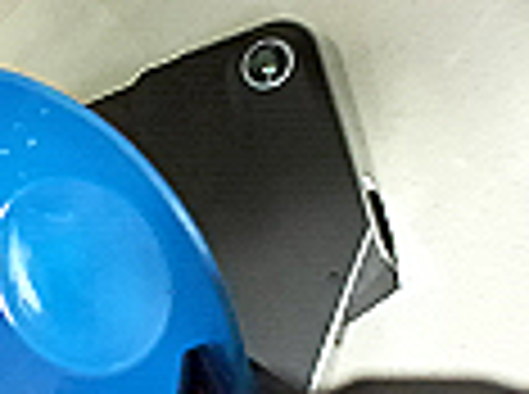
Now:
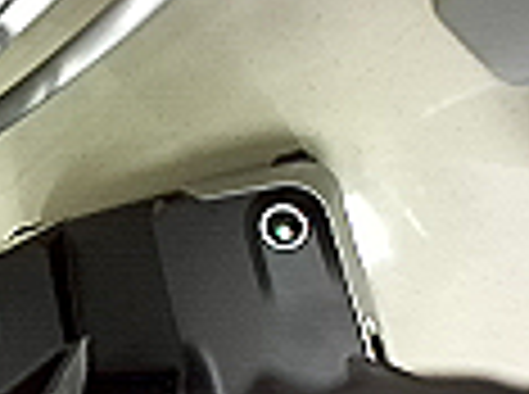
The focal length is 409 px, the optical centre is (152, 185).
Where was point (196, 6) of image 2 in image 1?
out of view
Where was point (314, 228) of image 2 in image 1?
[301, 59]
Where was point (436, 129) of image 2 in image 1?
[453, 17]
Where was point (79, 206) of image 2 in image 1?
hidden
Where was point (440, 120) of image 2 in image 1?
[458, 6]
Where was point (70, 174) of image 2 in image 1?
hidden
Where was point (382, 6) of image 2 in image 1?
out of view
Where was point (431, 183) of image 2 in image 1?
[450, 77]
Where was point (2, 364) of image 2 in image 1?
out of view
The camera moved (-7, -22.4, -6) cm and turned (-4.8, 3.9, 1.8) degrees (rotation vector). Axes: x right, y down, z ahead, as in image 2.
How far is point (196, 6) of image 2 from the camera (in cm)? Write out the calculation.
Match in image 1: out of view, so can't triangulate
Depth by eye: about 79.5 cm
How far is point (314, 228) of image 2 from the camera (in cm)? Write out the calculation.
Match in image 1: (301, 59)
Lens distortion: small
Corrected for the turn = (301, 59) rotated by (4.8, -3.9, -1.8) degrees = (270, 19)
Shift in y = 19 - 228 = -209 px
Pixels from centre = 19 - 185 = -166 px
Depth = (focal length * move down - pixels from centre * move ahead) / shift = (409 * (-22.4) - (-166) * (-6)) / (-209) = (-9161.6 - 996) / (-209) = -10157.6 / (-209) = 48.6 cm
